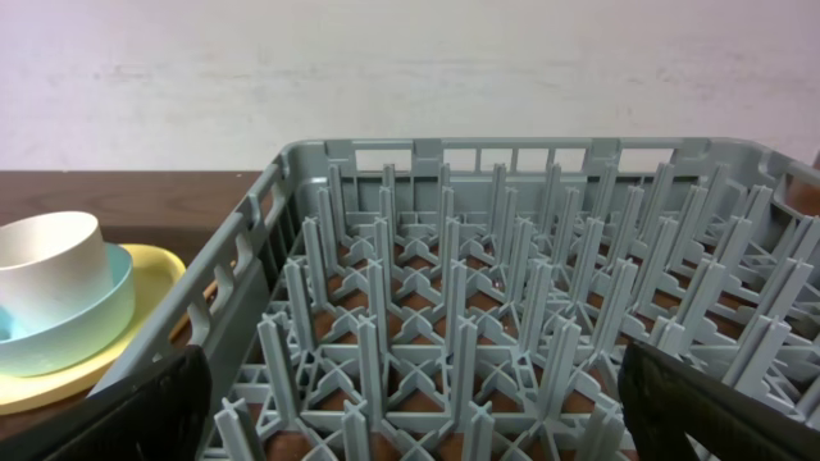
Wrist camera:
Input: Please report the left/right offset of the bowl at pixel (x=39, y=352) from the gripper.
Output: 9.8 in left
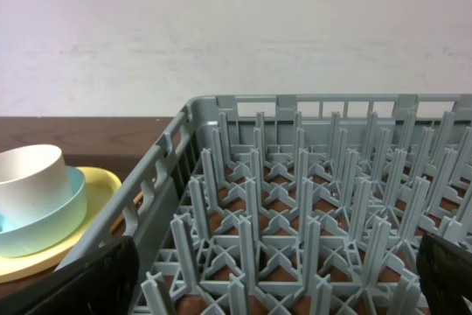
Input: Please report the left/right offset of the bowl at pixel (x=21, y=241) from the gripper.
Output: 9.8 in left
